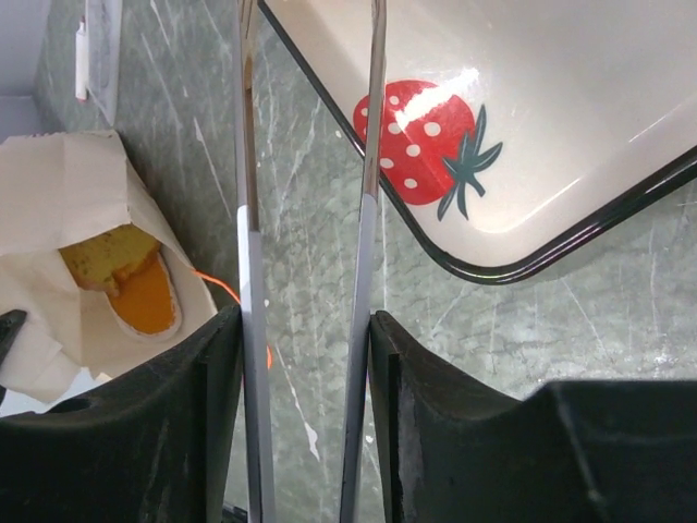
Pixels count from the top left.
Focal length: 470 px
closest between the point at (133, 116) and the point at (243, 338) - the point at (243, 338)
depth at the point at (234, 195) - 40 centimetres
the point at (339, 366) to the point at (391, 439) depth separation - 27 centimetres
distance camera to the point at (648, 343) - 20 centimetres
the point at (125, 362) camera range - 44 centimetres
